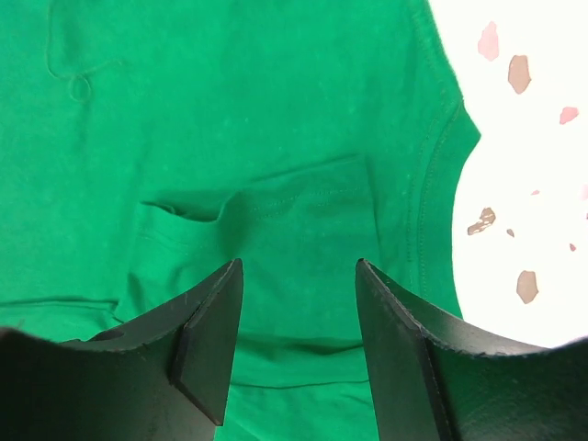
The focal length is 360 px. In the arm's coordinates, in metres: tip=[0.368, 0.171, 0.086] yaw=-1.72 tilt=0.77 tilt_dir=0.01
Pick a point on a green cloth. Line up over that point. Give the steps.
Green cloth: pixel (295, 138)
Going straight down, the gripper lands at: (316, 242)
Offset right in the image ≈ -0.013 m
Offset up in the image ≈ 0.061 m
Image right, in the arm's axes = (cos(yaw), sin(yaw)) = (cos(-1.72), sin(-1.72)) = (-0.149, -0.989)
Image up, in the arm's axes = (-sin(yaw), cos(yaw)) = (0.989, -0.149)
Move = offset right · image right + offset up · image up = -0.013 · (-0.149, -0.989) + 0.061 · (0.989, -0.149) = (0.062, 0.004) m
New position = tip + move = (0.368, 0.171) + (0.062, 0.004) = (0.430, 0.175) m
Distance to move = √(0.062² + 0.004²) = 0.062 m
Lined up before the move (within 0.02 m)? 0.062 ≥ 0.02, so no
